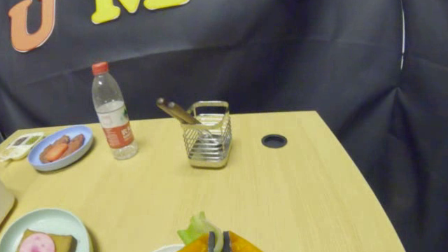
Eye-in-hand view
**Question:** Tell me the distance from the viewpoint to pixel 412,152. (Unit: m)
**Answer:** That's 0.524 m.

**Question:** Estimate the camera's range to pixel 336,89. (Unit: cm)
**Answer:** It's roughly 69.6 cm from the lens.

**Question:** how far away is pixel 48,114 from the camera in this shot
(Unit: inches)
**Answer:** That's 29.3 in.

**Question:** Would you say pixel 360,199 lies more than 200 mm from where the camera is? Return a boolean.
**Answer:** true

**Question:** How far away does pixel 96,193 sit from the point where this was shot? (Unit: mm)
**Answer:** It's about 353 mm away.

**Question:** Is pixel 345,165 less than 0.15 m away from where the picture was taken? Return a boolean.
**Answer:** false

